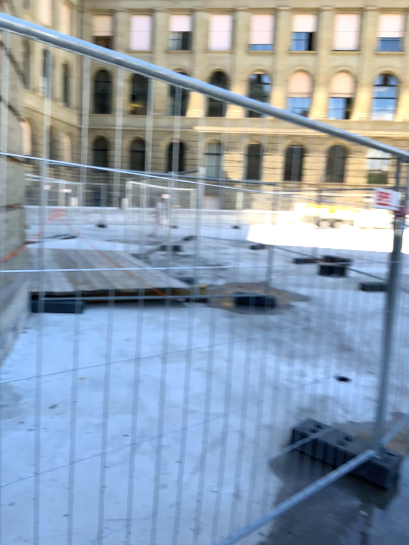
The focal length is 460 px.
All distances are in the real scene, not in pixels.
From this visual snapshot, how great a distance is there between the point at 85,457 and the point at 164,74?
236cm

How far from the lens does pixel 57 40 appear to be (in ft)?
3.78

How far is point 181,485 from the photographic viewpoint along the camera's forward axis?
8.64 ft

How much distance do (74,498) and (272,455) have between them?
4.16 ft

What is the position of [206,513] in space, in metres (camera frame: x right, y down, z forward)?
(0.01, 1.29, 2.44)

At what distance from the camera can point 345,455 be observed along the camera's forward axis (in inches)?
116

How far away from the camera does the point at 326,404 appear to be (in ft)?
12.3

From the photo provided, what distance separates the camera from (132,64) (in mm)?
1337

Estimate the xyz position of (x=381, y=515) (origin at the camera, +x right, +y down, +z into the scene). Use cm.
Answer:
(96, 134, 251)

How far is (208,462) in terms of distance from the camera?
2871mm

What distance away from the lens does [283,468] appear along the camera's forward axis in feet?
9.47

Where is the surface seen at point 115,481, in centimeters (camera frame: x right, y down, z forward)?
(-51, 120, 262)

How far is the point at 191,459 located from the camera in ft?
9.44

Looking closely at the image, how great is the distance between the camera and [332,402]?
377 centimetres
